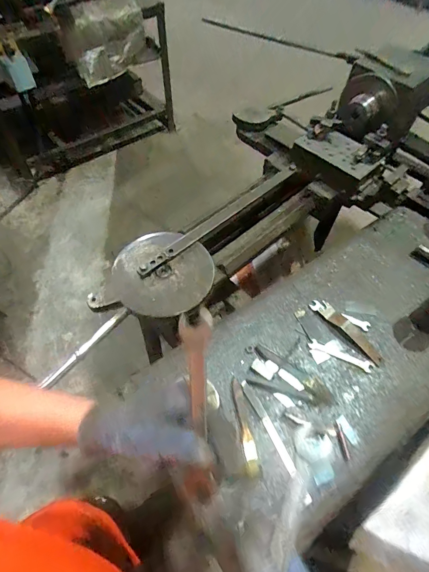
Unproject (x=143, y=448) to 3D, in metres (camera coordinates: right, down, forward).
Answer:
(-0.052, 0.119, 0.250)

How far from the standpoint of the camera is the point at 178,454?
24.6 cm

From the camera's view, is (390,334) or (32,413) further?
(390,334)

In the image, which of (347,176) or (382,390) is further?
(347,176)

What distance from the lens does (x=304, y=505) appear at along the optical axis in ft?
1.587

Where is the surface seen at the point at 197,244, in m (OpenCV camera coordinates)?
(-0.033, -0.082, 0.672)

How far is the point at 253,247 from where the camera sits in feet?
2.350

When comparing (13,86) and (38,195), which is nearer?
(13,86)

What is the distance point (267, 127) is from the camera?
0.926 metres

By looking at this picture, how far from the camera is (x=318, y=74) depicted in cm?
100.7

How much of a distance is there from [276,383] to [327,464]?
0.445ft

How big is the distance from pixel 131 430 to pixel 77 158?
2.352 meters

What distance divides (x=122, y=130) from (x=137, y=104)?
9.42 inches

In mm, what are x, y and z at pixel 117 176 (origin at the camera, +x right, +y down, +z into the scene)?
(-715, -808, 2535)

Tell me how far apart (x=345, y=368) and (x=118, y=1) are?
6.565 feet

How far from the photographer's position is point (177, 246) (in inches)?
26.06

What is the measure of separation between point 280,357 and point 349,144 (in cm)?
51.8

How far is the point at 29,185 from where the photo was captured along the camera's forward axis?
203.7cm

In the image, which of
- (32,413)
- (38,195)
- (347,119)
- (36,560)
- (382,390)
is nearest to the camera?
(36,560)

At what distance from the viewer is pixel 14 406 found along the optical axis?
309 mm

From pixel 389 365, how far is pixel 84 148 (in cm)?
218.8

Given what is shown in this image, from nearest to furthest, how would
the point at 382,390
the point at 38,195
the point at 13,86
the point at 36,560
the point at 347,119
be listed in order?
the point at 36,560 → the point at 382,390 → the point at 347,119 → the point at 13,86 → the point at 38,195

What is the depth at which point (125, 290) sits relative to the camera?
623mm
